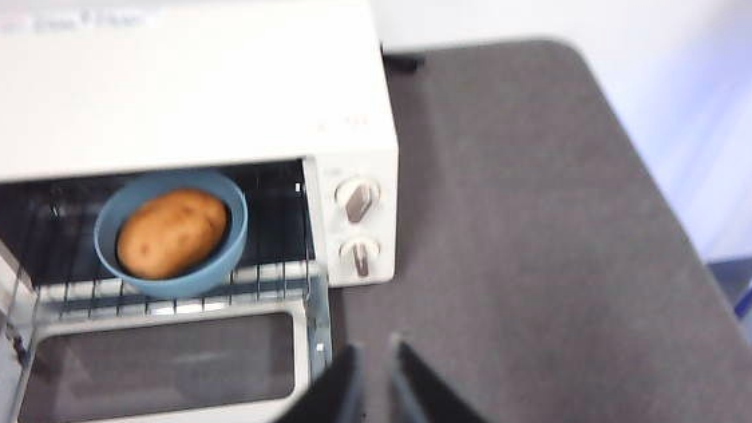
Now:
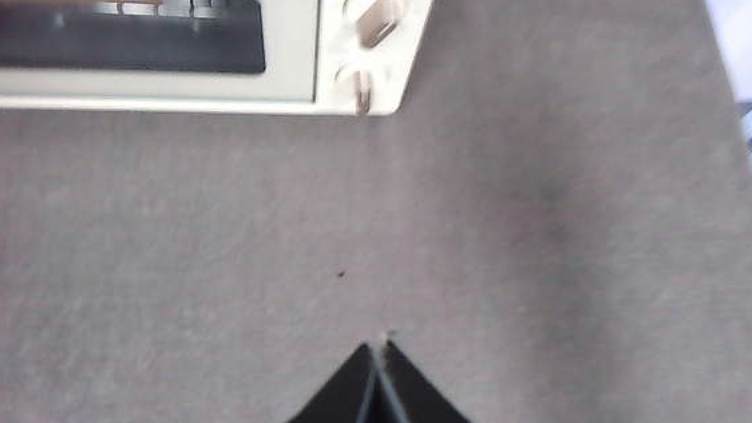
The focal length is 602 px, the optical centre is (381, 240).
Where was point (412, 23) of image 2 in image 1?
[387, 201]
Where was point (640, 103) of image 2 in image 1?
[602, 247]
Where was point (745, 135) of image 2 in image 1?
[702, 262]
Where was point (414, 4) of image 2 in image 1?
[384, 187]
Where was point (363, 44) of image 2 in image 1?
[352, 221]
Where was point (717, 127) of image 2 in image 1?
[675, 258]
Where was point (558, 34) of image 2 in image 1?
[523, 204]
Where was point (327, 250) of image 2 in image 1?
hidden
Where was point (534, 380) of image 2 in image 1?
out of view
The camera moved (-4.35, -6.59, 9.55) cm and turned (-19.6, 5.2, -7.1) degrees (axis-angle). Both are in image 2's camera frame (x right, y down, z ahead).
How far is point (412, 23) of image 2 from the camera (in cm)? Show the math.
Match in image 1: (387, 201)
Lens distortion: small
Corrected for the turn = (387, 201) rotated by (19.6, -5.2, 7.1) degrees = (349, -22)
Parallax in x = 349 − 412 = -63 px
Pixels from centre = 349 − 381 = -32 px
Depth = (focal length × move right − pixels from centre × move ahead) ÷ parallax = (602 × (-4.35) − (-32) × 9.55) ÷ (-63) = (-2618.7 − (-305.6)) ÷ (-63) = -2313.1 ÷ (-63) = 36.7 cm
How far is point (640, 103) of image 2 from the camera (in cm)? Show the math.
Match in image 1: (602, 247)
Lens distortion: small
Corrected for the turn = (602, 247) rotated by (19.6, -5.2, 7.1) degrees = (561, 62)
Parallax in x = 561 − 640 = -79 px
Pixels from centre = 561 − 381 = 180 px
Depth = (focal length × move right − pixels from centre × move ahead) ÷ parallax = (602 × (-4.35) − 180 × 9.55) ÷ (-79) = (-2618.7 − 1719) ÷ (-79) = -4337.7 ÷ (-79) = 54.9 cm
